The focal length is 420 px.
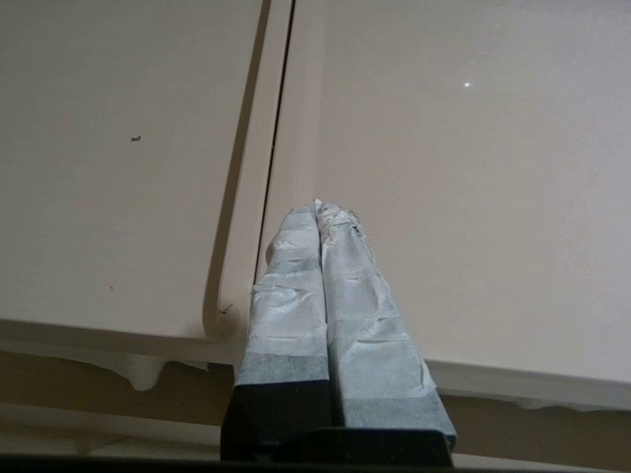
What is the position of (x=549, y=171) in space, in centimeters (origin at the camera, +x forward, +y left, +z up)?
(29.7, -15.8, 4.4)

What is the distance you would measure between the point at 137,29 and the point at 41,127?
0.374 feet

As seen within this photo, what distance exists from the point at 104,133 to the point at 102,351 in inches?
5.56

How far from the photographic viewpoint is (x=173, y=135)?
0.891 ft

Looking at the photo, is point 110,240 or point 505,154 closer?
point 110,240

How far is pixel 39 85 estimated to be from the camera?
27.8 cm

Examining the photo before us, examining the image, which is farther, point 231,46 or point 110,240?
point 231,46

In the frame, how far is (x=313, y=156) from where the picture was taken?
27.7 cm

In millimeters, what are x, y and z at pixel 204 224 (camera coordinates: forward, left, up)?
(242, 66, 7)

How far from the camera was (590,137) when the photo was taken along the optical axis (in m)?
0.32

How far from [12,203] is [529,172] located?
0.33 m

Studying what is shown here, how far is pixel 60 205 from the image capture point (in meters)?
0.24

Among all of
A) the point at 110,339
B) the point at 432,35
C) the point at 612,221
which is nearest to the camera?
the point at 110,339

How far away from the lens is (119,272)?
220mm

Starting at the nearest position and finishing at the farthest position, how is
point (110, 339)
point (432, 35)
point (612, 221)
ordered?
1. point (110, 339)
2. point (612, 221)
3. point (432, 35)

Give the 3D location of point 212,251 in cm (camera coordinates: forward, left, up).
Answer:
(23.4, 5.8, -0.9)

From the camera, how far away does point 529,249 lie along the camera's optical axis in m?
0.26

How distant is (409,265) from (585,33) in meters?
0.30

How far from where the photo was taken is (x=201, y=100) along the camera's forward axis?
29.0 cm

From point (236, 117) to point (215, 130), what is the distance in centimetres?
1.9

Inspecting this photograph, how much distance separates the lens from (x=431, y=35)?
0.36 meters

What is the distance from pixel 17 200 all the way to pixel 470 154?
0.29 meters

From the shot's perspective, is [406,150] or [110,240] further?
[406,150]
